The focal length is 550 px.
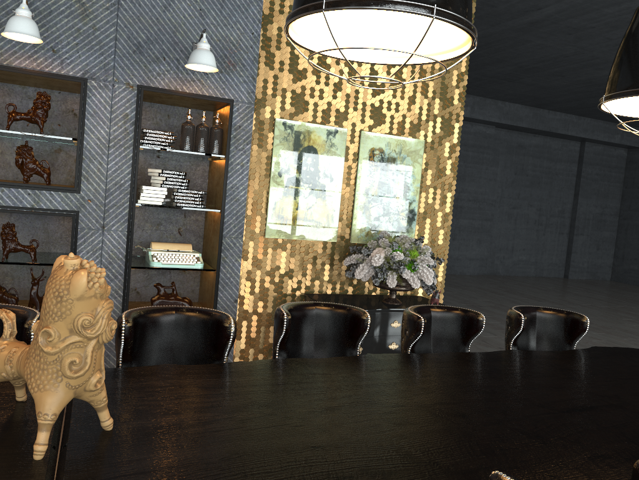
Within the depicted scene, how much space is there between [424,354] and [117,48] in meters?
3.18

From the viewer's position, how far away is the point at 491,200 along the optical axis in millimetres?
14390

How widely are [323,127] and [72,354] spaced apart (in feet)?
13.0

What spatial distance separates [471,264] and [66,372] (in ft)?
44.3

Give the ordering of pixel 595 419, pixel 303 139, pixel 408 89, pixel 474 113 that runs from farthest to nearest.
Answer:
pixel 474 113 > pixel 408 89 > pixel 303 139 > pixel 595 419

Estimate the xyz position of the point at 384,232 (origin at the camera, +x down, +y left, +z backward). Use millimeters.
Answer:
(-15, -610, -5223)

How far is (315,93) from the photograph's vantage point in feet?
16.7

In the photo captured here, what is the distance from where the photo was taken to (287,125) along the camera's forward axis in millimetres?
4975

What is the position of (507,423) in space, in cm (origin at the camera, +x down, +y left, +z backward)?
(66, -66, -194)

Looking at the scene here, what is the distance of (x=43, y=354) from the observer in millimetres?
1437

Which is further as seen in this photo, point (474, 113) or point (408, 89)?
point (474, 113)

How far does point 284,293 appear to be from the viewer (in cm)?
516

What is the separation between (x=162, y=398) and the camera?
6.16 feet

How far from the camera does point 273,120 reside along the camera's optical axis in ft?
16.2

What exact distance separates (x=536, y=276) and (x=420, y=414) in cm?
1443

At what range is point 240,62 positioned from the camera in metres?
4.53

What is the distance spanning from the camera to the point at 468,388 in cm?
229

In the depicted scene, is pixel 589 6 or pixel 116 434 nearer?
pixel 116 434

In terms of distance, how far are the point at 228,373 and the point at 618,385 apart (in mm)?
1768

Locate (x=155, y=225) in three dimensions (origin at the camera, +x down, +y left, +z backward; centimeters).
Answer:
(-8, 147, -497)

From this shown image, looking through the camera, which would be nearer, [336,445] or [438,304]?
[336,445]

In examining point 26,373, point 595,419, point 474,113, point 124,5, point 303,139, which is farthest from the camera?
point 474,113

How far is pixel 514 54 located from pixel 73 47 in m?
7.56
